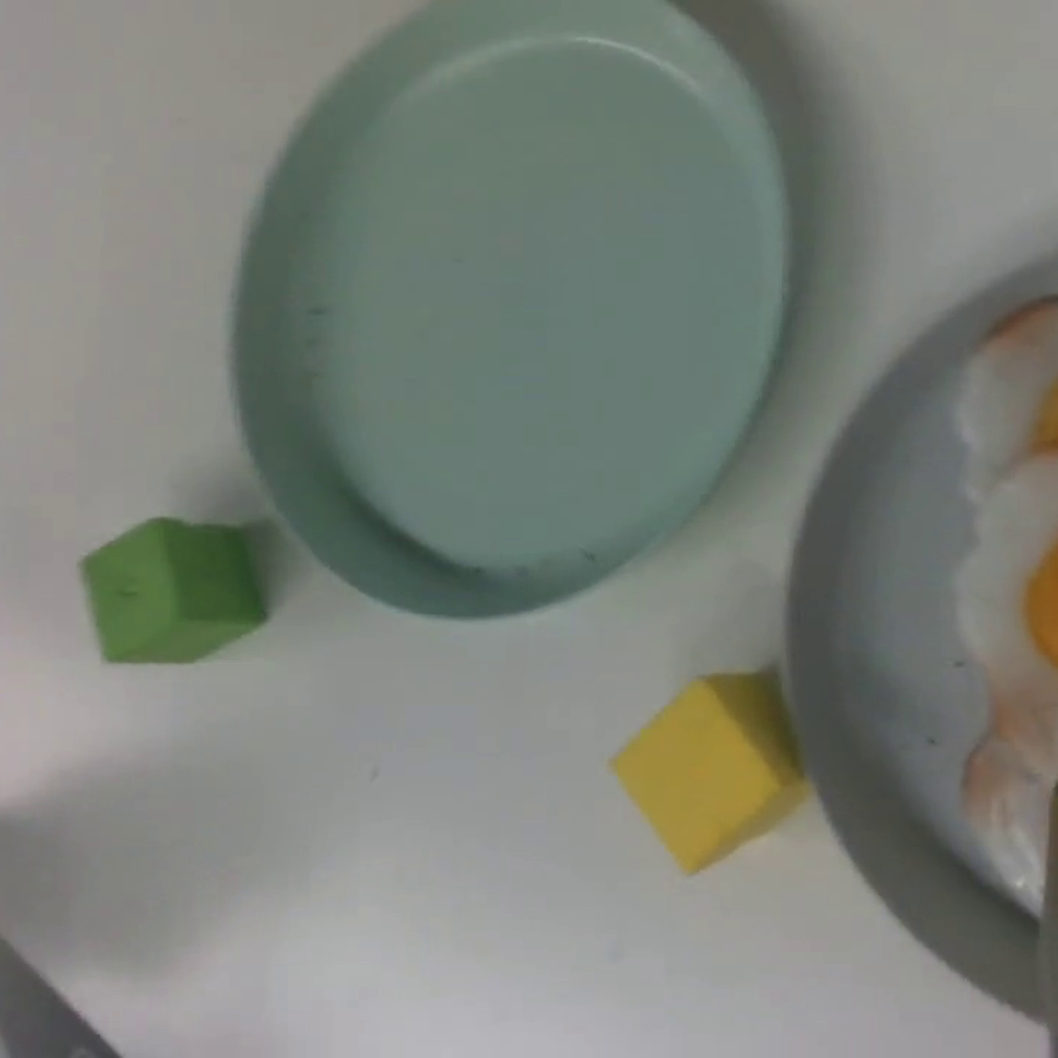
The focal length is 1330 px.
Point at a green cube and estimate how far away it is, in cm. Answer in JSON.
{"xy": [175, 600], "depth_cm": 39.7}
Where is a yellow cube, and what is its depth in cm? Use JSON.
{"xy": [710, 773], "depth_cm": 32.3}
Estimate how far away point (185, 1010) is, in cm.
43.0
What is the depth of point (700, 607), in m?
0.366
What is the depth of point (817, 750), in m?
0.333
